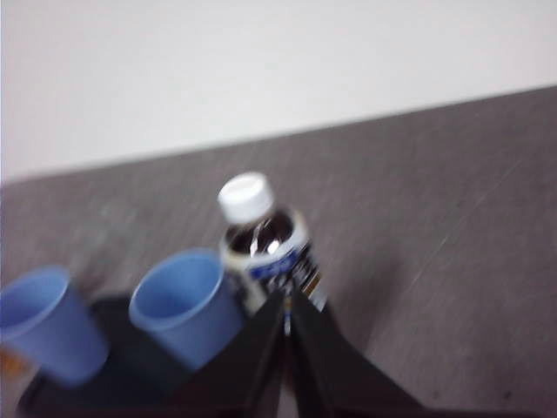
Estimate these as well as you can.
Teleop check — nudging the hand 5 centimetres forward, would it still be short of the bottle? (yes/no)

yes

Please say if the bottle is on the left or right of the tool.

left

